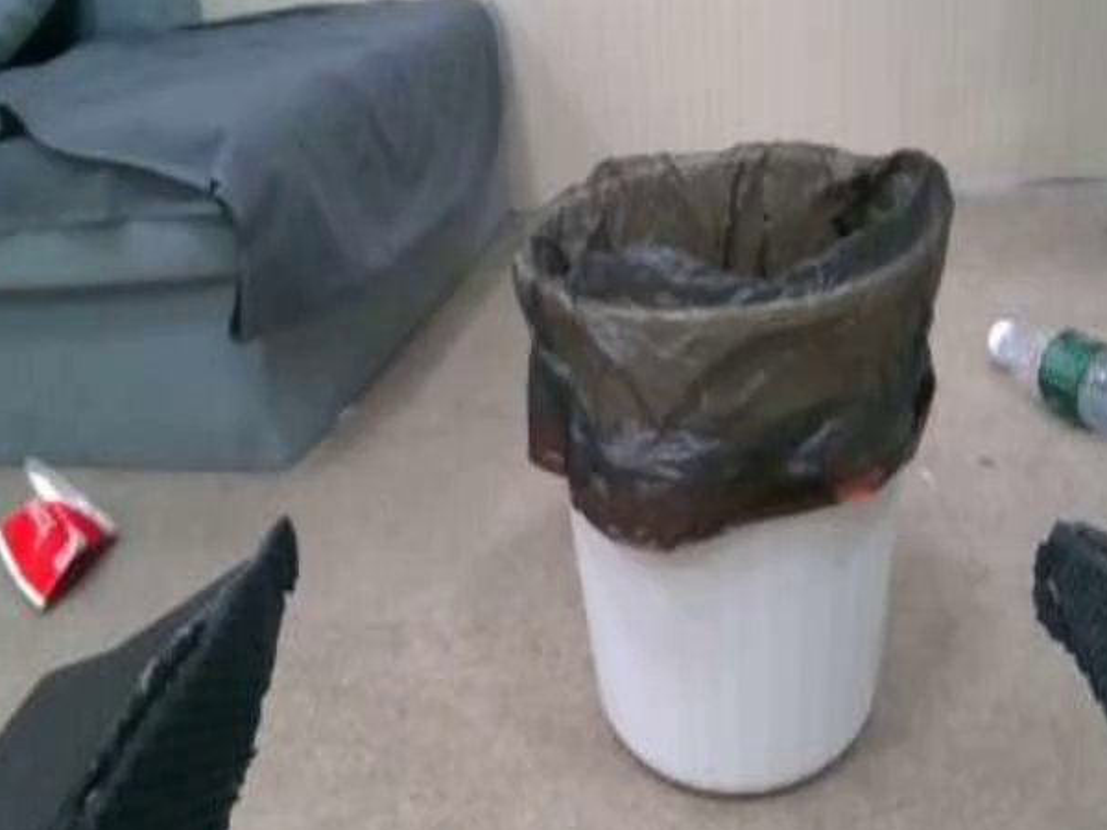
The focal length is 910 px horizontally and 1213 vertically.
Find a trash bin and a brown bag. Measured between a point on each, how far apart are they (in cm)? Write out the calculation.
Trash bin: pixel (731, 384), depth ≈ 45.4 cm
Brown bag: pixel (726, 307), depth ≈ 44.6 cm
Difference in the image plane ≈ 2.8 cm
Depth difference = 45.4 − 44.6 = 0.8 cm
Total distance = √(difference in the image plane² + depth difference²) = √(2.8² + 0.8²) = 2.9 cm
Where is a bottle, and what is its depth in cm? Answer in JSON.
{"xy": [1087, 380], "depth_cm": 85.4}
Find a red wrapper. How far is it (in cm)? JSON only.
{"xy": [48, 541], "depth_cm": 88.7}
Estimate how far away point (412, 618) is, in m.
0.766
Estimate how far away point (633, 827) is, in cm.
57.2
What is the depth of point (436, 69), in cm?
127.5
